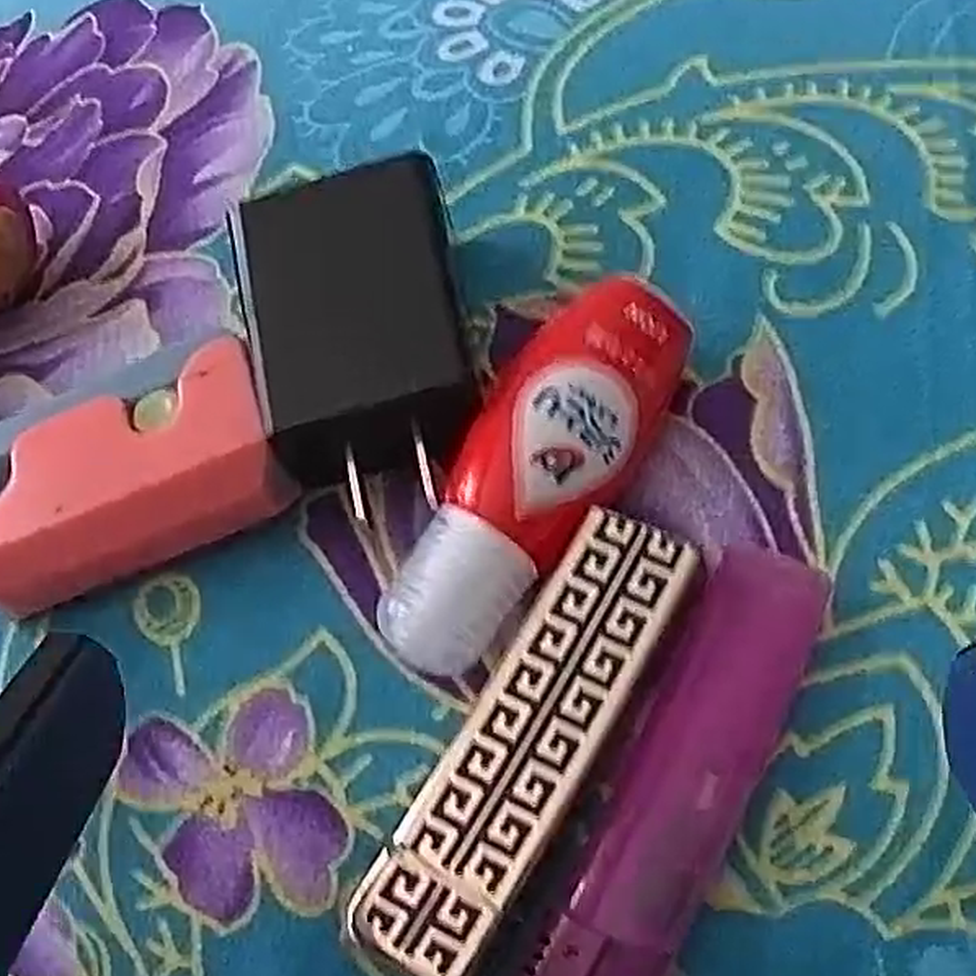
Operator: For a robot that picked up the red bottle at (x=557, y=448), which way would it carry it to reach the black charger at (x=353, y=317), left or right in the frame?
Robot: left
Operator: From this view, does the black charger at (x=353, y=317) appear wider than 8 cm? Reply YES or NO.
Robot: NO
